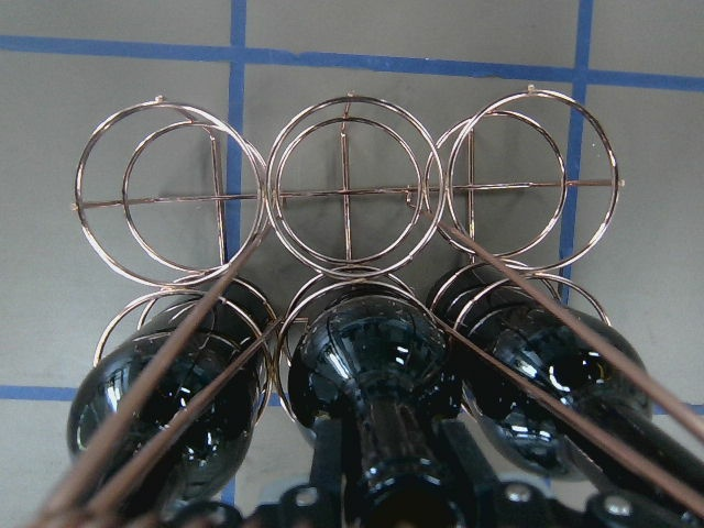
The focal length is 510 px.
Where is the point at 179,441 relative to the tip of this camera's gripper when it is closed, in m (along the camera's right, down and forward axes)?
(-0.072, 0.002, 0.015)

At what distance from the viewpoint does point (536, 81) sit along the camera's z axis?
0.351m

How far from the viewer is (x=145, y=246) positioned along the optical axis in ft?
1.079

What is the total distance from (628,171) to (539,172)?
0.065 meters

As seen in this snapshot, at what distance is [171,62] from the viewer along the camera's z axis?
337 mm

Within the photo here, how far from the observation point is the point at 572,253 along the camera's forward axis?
36.7 centimetres

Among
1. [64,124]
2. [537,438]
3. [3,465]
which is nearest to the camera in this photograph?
[537,438]

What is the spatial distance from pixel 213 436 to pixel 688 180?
1.188ft

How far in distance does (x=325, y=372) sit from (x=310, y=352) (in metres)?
0.015

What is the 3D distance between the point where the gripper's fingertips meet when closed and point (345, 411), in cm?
2.6

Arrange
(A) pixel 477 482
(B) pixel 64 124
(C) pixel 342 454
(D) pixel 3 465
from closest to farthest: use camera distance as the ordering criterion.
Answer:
1. (A) pixel 477 482
2. (C) pixel 342 454
3. (B) pixel 64 124
4. (D) pixel 3 465

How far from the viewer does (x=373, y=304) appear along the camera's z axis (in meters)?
0.227

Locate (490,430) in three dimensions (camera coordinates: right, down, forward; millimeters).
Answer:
(59, 76, 227)

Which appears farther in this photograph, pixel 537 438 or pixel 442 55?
pixel 442 55

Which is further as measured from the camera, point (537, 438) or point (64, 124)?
point (64, 124)

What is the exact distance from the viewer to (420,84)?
0.347 meters

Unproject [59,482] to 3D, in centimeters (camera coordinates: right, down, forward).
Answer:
(-21.7, 16.1, 36.7)

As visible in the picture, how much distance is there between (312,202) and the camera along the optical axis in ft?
1.155

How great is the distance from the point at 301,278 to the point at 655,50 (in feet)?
0.966

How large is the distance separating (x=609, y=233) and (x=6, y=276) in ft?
1.394

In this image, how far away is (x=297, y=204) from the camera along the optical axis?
0.351m

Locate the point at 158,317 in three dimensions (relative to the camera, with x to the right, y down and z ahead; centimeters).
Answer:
(-9.9, 2.8, 25.2)

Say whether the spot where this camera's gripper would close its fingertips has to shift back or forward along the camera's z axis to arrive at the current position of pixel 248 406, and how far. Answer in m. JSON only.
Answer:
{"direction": "forward", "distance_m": 0.049}

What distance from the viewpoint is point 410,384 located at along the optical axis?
189 millimetres

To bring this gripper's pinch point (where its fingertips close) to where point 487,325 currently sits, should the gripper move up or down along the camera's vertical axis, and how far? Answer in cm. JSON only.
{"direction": "up", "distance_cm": 2.9}

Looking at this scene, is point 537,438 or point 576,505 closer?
point 537,438

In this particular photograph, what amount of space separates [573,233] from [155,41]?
31.6cm
